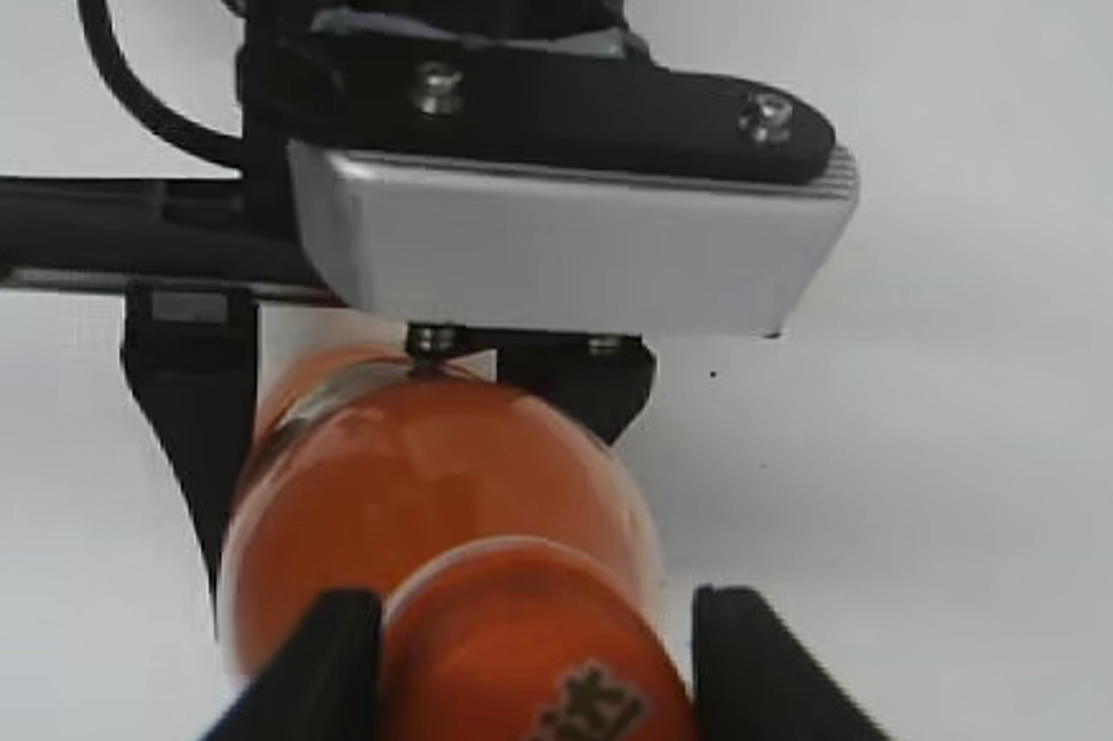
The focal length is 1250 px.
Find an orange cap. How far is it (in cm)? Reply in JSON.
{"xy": [538, 719], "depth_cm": 10.6}
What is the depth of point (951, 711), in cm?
38.7
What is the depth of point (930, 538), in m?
0.38
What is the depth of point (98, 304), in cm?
32.1
